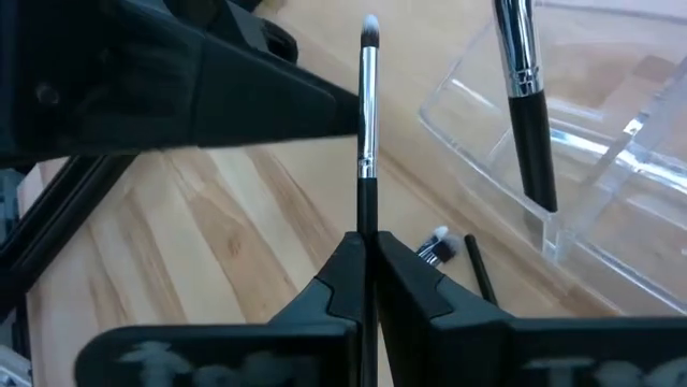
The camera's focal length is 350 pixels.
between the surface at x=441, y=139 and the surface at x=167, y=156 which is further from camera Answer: The surface at x=167, y=156.
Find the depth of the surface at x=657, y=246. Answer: 5.6 in.
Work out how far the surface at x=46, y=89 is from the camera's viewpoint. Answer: 3.4 in.
